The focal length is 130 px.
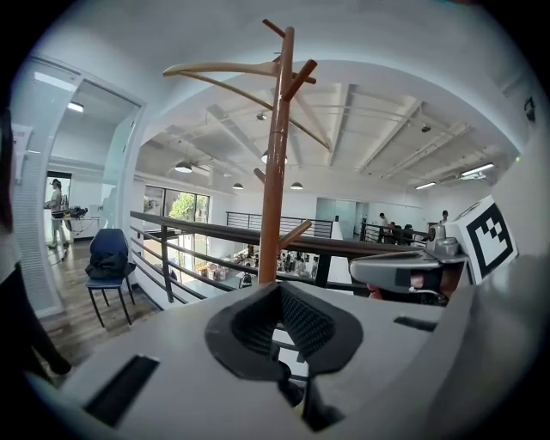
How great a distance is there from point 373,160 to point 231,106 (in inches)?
201.00

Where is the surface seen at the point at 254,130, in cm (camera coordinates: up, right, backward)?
(263.9, -62.0, -337.9)

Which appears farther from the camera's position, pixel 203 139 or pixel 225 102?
pixel 203 139

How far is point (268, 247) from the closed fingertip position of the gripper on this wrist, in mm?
104

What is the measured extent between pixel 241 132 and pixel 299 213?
4177mm

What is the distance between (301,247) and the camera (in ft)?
2.03

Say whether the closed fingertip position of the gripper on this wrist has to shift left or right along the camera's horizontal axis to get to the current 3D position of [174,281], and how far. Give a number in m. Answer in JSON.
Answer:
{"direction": "left", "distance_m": 0.986}

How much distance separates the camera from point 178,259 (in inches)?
186.83

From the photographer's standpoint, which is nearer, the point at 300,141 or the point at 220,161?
the point at 300,141

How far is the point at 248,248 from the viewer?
785.3 centimetres

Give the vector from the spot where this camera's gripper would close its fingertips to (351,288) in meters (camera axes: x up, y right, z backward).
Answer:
(-0.311, 0.387, -0.469)

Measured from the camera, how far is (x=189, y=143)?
138.14 inches

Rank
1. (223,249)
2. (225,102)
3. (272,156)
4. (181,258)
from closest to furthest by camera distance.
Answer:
(272,156) → (225,102) → (181,258) → (223,249)

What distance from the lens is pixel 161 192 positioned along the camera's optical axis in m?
4.07

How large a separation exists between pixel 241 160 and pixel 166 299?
5241 mm

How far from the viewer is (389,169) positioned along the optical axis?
14.044 feet

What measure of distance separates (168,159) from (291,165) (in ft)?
16.22

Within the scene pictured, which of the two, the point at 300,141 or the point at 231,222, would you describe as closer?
the point at 300,141

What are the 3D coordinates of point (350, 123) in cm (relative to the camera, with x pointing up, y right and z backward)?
(261.7, 202.7, -277.3)

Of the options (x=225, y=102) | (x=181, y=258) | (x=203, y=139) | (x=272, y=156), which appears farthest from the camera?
(x=181, y=258)

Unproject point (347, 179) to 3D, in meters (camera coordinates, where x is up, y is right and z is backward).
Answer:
(1.843, 3.307, -5.395)

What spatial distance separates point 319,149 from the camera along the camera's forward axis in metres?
4.32

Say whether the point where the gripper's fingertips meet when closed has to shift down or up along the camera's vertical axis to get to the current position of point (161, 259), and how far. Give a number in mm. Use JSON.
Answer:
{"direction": "down", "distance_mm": 355}

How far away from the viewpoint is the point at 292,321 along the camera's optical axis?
8.5cm

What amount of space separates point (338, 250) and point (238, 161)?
18.440ft

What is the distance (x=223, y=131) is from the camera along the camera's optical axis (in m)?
3.17

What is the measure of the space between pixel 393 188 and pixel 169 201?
9.92m
